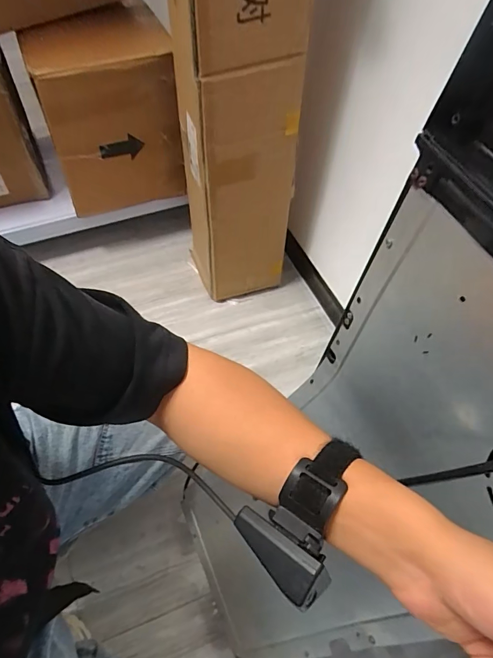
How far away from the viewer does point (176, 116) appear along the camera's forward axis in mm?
955

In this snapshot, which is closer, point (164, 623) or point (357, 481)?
point (357, 481)

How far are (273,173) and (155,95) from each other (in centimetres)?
31.6

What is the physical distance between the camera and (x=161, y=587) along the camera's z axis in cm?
71.3

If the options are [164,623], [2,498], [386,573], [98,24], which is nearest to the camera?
[386,573]

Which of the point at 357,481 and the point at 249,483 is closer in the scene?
the point at 357,481

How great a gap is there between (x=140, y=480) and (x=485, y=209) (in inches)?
21.85

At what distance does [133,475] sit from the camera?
59.0 cm

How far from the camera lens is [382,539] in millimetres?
228

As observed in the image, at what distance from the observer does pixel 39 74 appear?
81.1 centimetres

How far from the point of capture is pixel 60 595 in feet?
1.549

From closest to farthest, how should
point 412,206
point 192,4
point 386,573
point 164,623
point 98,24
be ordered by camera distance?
1. point 386,573
2. point 412,206
3. point 192,4
4. point 164,623
5. point 98,24

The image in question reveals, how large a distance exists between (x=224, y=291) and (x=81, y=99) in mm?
527

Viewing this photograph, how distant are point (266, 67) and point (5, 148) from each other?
2.057 ft

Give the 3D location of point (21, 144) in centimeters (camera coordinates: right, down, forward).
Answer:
(-54.0, -43.1, 96.1)

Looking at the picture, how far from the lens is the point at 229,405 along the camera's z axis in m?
0.286

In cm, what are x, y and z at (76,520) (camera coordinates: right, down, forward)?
(-24.3, 27.4, 52.6)

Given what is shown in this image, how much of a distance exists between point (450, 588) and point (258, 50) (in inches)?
29.79

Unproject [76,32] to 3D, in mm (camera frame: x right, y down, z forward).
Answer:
(-355, -600, 865)

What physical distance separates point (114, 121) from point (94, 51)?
4.90 inches

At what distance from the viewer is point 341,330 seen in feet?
1.458

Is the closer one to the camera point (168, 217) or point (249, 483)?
point (249, 483)

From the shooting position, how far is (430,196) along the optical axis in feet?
0.962
